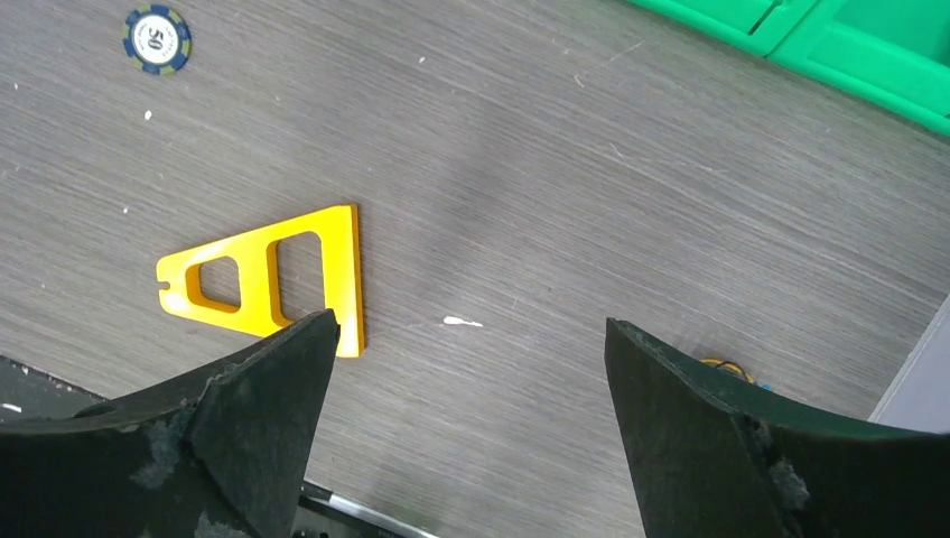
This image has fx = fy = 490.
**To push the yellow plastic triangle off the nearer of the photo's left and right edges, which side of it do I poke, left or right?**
right

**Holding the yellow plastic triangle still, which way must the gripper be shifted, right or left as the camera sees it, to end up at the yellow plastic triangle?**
left

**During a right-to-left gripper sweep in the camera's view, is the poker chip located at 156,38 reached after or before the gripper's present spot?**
after

